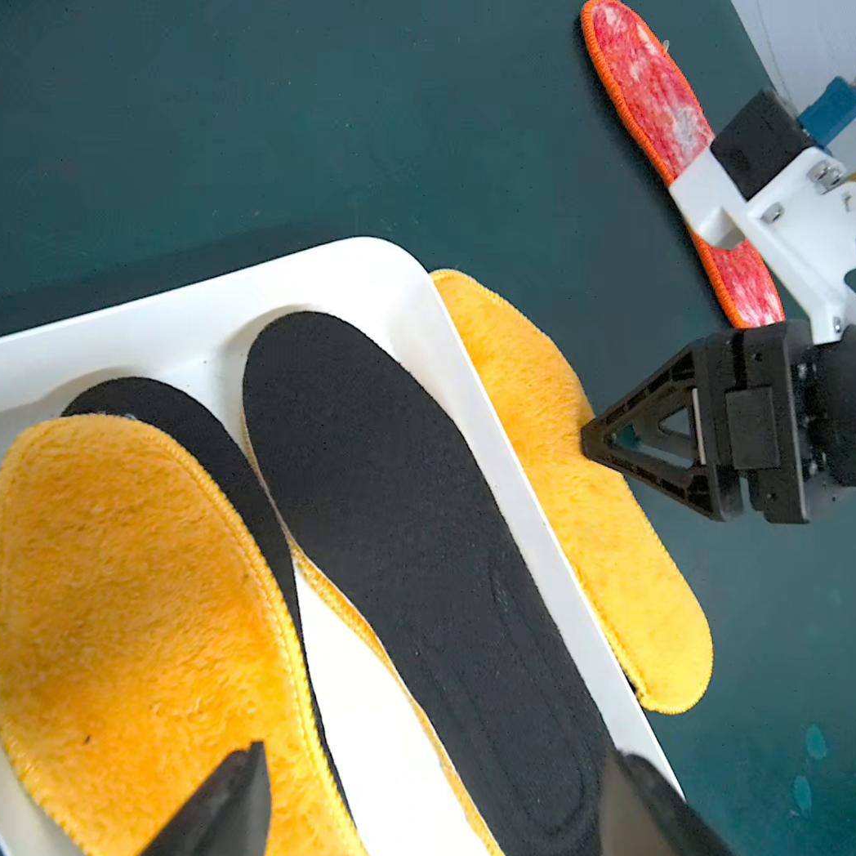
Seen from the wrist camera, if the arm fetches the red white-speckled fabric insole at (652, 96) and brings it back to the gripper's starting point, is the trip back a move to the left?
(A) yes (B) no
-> A
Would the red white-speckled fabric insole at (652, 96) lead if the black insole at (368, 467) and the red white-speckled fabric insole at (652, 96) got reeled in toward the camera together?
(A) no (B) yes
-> A
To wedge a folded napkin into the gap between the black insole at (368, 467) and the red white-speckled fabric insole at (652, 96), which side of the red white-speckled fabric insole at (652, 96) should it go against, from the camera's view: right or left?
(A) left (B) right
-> A
